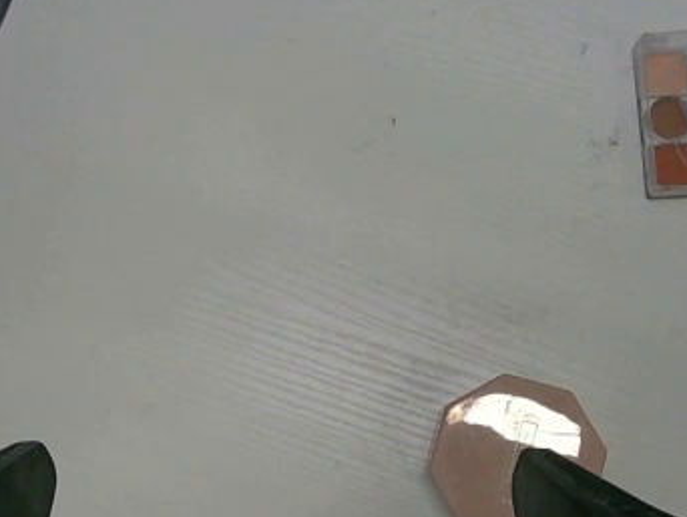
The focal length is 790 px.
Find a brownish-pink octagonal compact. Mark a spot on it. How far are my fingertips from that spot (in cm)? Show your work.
Where the fingertips would meet: pixel (282, 462), depth ≈ 14.9 cm
Brownish-pink octagonal compact: pixel (509, 415), depth ≈ 29.8 cm
Forward = object depth − fingertip depth = 29.8 − 14.9 = 14.9 cm
Right of the fingertips ≈ 8.0 cm
Down from the fingertips ≈ -0.1 cm
Distance = √(forward² + right² + down²) = √(14.9² + 8.0² + (-0.1)²) = 16.9 cm
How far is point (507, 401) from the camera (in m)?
0.299
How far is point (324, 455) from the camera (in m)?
0.330
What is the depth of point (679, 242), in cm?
32.6
